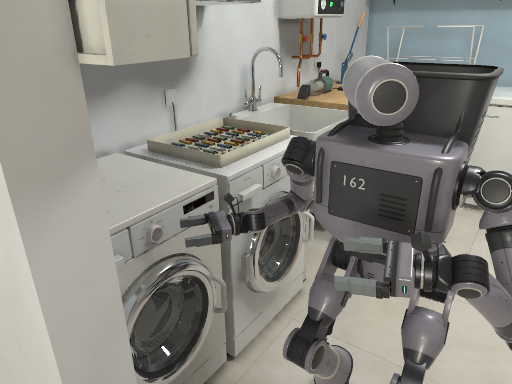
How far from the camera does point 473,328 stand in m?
1.89

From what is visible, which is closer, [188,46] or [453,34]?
[188,46]

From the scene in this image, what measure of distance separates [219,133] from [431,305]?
1.38m

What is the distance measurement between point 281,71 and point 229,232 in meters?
1.30

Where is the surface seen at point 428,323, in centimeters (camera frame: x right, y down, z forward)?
(48.4, 36.9, 112.4)

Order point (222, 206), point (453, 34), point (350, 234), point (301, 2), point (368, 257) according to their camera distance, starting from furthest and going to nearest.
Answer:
1. point (453, 34)
2. point (301, 2)
3. point (222, 206)
4. point (368, 257)
5. point (350, 234)

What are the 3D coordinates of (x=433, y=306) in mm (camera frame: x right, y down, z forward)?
(901, 581, 2033)

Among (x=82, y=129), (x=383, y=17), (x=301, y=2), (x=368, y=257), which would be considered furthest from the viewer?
(x=383, y=17)

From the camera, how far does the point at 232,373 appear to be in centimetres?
166.5

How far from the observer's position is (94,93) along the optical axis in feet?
5.15

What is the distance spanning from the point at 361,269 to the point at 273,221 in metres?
0.33

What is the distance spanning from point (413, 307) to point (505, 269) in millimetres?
382

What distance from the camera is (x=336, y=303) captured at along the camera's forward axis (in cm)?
127.6

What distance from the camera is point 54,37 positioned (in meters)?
0.48

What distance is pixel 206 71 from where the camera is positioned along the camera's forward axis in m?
2.06

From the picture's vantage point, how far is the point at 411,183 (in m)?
0.91

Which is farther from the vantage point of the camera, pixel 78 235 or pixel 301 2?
pixel 301 2

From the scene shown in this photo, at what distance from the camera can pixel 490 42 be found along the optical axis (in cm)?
315.6

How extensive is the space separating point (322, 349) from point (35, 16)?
1168 mm

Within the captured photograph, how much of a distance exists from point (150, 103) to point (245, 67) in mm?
729

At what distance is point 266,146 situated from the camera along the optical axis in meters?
1.69

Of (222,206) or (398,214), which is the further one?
(222,206)

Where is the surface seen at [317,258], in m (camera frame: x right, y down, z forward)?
(0.378, 0.408, 2.459)
